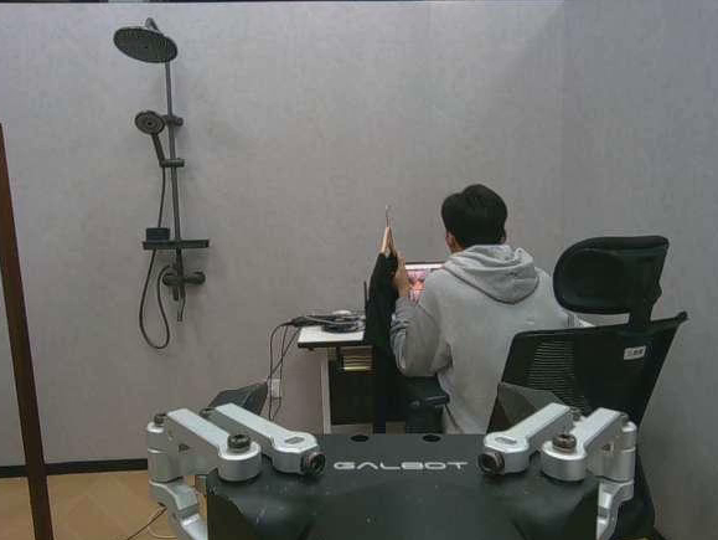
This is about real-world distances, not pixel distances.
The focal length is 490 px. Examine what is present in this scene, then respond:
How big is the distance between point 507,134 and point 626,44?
61.6cm

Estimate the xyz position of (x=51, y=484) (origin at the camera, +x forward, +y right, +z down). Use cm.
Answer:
(225.7, -145.4, 101.7)

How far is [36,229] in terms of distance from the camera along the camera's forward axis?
2.256 metres

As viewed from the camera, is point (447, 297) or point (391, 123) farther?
point (391, 123)

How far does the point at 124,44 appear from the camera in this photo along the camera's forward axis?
1.843m

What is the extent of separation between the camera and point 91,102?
2.217 m

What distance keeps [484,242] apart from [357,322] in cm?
78.8

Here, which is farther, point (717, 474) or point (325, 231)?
point (325, 231)

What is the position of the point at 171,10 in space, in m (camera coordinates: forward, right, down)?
(2.198, -0.843, -1.167)

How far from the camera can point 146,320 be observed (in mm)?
2315

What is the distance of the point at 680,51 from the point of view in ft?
5.062

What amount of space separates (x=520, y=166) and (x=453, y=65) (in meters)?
0.572

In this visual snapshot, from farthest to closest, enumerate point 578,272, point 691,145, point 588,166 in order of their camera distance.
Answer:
point 588,166, point 691,145, point 578,272

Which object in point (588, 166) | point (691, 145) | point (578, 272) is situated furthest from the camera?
point (588, 166)

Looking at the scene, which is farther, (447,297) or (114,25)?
(114,25)

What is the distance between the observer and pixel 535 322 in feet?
4.210

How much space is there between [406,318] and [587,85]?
1.400 m

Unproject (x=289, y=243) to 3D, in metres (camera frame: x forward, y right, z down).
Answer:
(2.316, -0.329, -0.121)

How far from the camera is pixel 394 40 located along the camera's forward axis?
2253 millimetres

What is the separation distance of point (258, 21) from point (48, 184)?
1.221 metres

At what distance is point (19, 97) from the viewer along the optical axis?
86.72 inches

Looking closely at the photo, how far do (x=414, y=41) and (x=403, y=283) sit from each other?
1.321m

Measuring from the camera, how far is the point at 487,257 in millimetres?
1329
